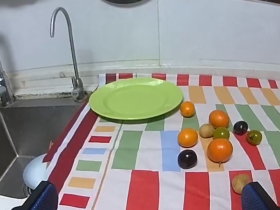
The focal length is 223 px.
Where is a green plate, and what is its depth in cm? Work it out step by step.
Pixel: (135, 99)
Opposite edges: (88, 103), (183, 95)
Span in the image = √((183 − 88)² + (103 − 95)²) = 95 px
Actual span ≈ 21.8 cm
Distance from the camera = focal length × actual span / span in the image = 223 × 21.8 / 95 = 51.2 cm
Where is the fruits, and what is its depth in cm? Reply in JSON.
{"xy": [218, 150], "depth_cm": 32.2}
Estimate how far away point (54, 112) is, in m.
0.586
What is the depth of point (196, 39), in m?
0.585
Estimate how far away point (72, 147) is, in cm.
38.6
